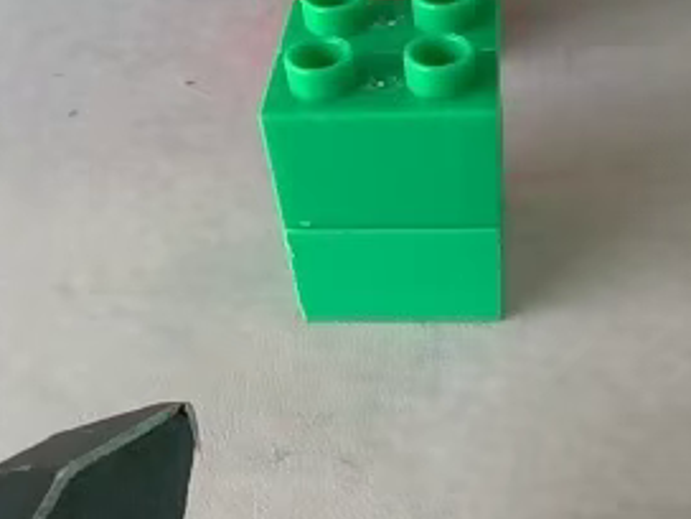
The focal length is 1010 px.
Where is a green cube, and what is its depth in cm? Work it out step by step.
Pixel: (356, 276)
Endpoints: (295, 274), (501, 274)
Span in pixels = 501 − 295 = 206 px
True span ≈ 3.0 cm
Distance = focal length × true span ÷ span in pixels = 1010 × 3.0 ÷ 206 = 14.7 cm
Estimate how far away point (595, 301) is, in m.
0.16
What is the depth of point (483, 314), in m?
0.15
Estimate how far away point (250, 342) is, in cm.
15.5
